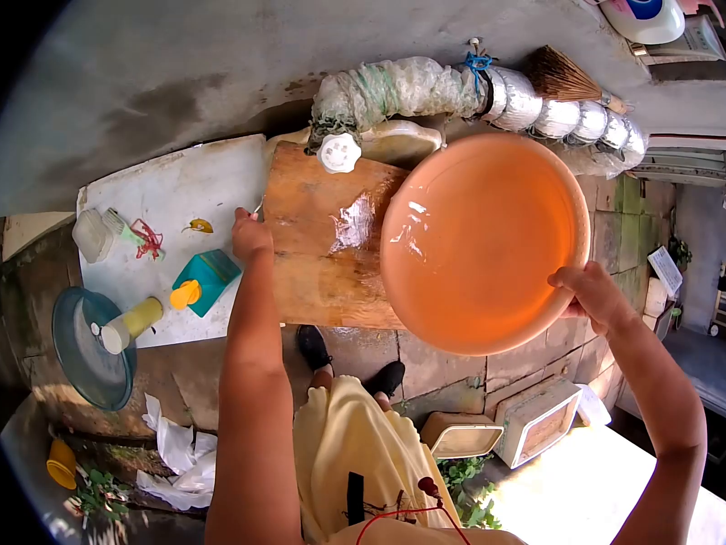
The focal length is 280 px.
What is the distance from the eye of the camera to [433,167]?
0.497 metres

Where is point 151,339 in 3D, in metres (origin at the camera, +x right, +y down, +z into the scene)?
(-0.551, 0.164, 0.550)

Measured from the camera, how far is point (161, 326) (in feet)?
1.805

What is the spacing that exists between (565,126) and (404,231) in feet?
1.171

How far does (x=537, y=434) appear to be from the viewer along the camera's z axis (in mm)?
1324

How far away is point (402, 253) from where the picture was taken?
530 mm

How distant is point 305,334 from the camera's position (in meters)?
1.037

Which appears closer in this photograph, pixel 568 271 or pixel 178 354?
pixel 568 271

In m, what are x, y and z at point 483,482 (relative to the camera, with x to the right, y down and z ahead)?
(0.696, 1.290, 1.225)

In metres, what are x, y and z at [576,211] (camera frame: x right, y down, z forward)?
(0.268, -0.081, 0.272)

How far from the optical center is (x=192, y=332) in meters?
0.576

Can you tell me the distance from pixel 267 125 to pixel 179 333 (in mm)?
524

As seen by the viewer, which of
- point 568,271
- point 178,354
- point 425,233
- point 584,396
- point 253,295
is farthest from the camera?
point 584,396

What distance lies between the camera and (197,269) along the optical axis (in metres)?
0.393

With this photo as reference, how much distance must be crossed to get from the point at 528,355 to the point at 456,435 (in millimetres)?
647

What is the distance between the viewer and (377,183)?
21.56 inches

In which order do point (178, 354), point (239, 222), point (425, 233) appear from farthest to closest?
point (178, 354) → point (425, 233) → point (239, 222)

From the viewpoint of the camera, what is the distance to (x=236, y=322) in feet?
1.025

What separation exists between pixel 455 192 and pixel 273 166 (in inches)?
13.90

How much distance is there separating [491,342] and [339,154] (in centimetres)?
29.1

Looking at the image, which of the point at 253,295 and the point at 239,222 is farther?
the point at 239,222

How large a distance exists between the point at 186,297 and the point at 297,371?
0.815 metres

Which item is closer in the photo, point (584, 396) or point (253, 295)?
point (253, 295)
